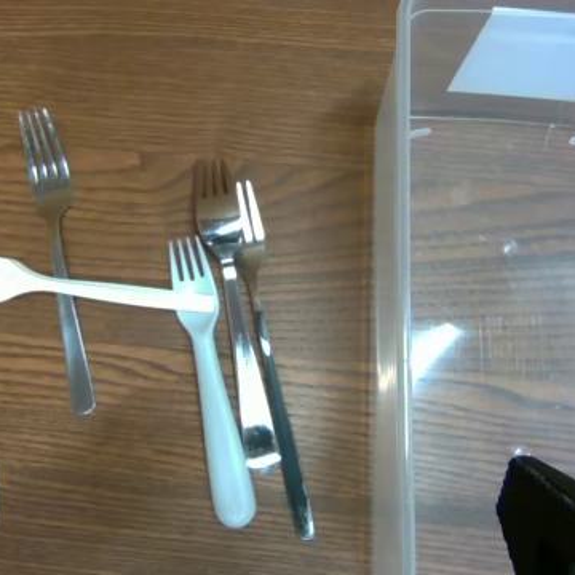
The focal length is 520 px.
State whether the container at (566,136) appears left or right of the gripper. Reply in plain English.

From the hand's current position, the container at (566,136) is to the right.

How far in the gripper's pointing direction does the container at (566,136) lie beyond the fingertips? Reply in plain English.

Measured along the approach axis, the fingertips are short of the container at (566,136) by 0.271 m.

